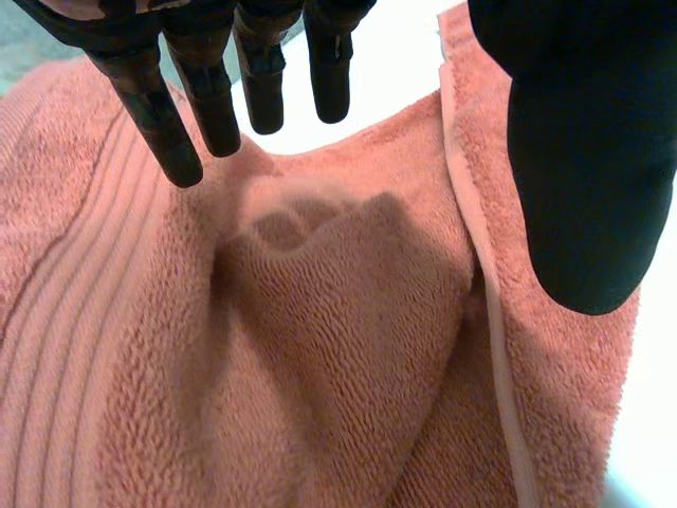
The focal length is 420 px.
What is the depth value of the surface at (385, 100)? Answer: That's 36.6 cm.
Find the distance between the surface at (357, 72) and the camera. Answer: Estimated at 43.9 cm.
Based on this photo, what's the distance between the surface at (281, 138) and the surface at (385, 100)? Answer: I'd say 11.3 cm.
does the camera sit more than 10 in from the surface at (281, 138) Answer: yep
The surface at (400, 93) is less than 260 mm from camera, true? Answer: nope
